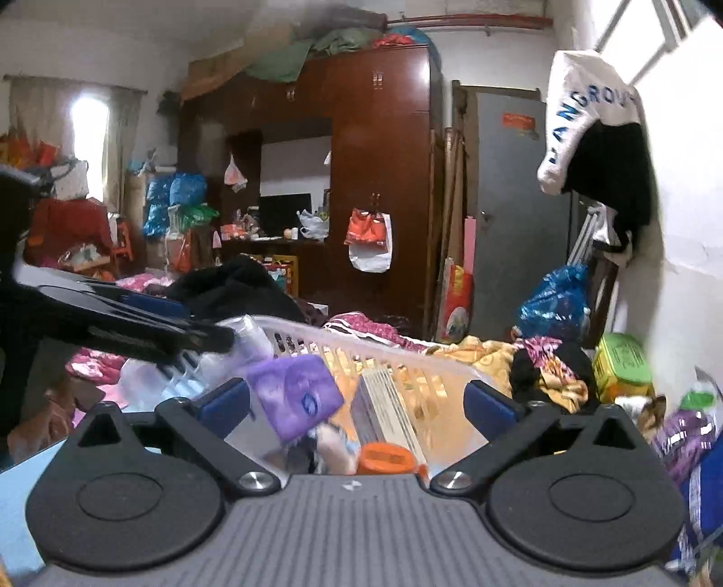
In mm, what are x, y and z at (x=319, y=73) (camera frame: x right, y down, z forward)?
(-320, -1853, 2285)

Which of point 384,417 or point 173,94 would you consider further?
point 173,94

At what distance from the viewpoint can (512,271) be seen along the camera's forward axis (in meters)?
2.412

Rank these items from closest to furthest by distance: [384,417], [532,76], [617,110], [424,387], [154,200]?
1. [384,417]
2. [424,387]
3. [617,110]
4. [532,76]
5. [154,200]

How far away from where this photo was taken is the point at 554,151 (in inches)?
36.01

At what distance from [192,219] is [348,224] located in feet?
4.834

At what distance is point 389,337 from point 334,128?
73.39 inches

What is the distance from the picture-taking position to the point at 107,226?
2505 millimetres

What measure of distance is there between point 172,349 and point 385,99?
8.285 feet

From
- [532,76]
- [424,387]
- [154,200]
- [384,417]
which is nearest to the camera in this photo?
[384,417]

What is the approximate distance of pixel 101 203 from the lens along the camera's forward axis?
2.409m

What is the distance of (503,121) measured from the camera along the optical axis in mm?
2158

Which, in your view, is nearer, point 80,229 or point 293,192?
point 80,229

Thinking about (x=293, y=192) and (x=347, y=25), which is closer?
(x=347, y=25)

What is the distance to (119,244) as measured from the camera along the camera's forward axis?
275.8cm

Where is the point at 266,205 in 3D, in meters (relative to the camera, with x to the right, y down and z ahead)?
(-0.878, -0.913, 3.051)

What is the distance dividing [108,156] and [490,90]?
12.311 ft

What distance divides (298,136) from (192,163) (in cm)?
119.8

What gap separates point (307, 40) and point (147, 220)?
88.97 inches

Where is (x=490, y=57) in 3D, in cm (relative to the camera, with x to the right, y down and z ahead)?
(114.6, -211.8, 219.8)

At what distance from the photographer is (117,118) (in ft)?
8.331

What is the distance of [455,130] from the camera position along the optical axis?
8.020 feet

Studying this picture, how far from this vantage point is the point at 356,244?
8.123 ft
